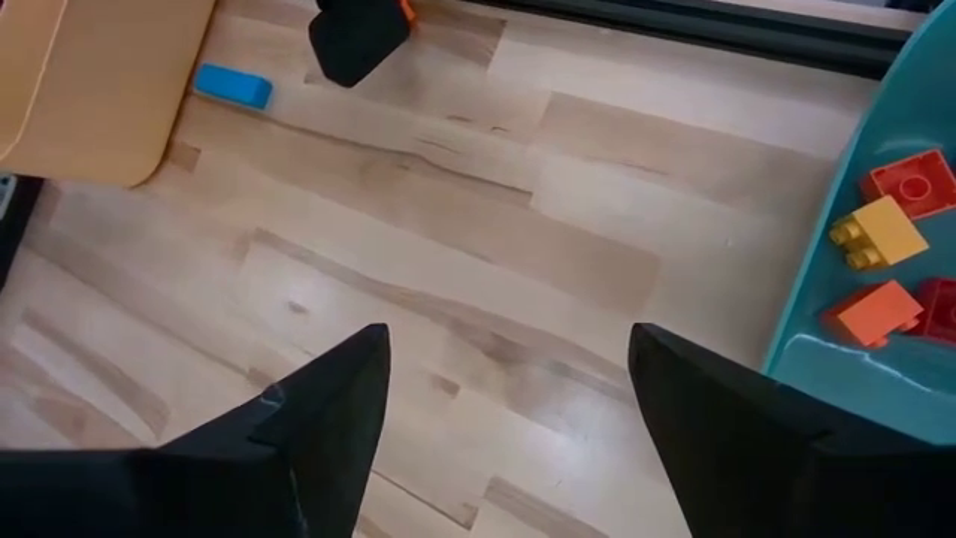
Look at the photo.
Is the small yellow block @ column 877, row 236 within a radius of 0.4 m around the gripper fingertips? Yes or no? yes
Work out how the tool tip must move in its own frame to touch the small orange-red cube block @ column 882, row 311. It's 0.193 m right, 0.051 m down and 0.123 m forward.
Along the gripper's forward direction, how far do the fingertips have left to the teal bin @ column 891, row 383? Around 0.129 m to go.
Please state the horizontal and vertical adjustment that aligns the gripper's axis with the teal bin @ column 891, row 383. 0.216 m right and 0.097 m down, roughly.
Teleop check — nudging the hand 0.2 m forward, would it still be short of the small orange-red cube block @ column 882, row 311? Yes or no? no
